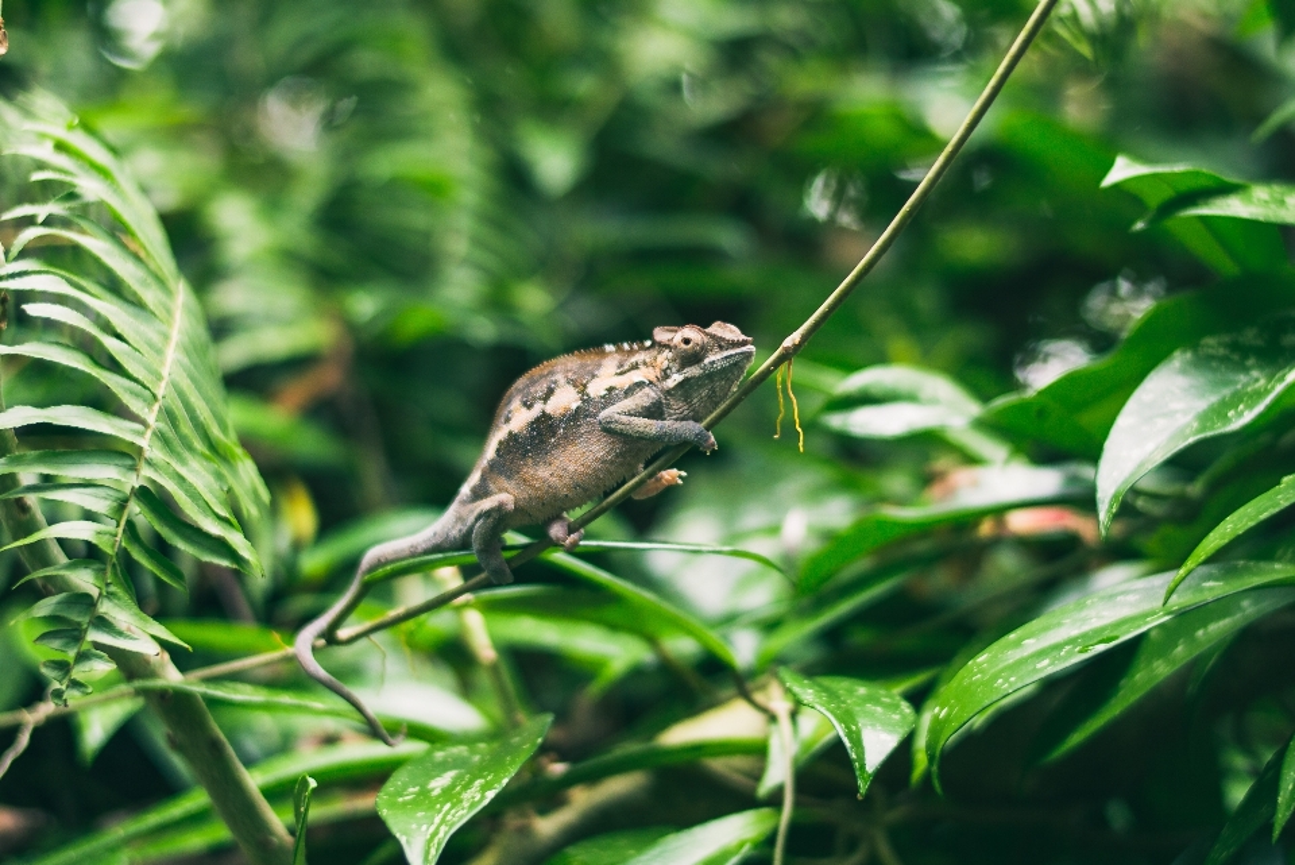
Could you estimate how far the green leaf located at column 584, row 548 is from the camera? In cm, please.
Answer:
That's 52.5 cm.
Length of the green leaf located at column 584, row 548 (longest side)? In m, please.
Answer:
My estimate is 0.165 m.
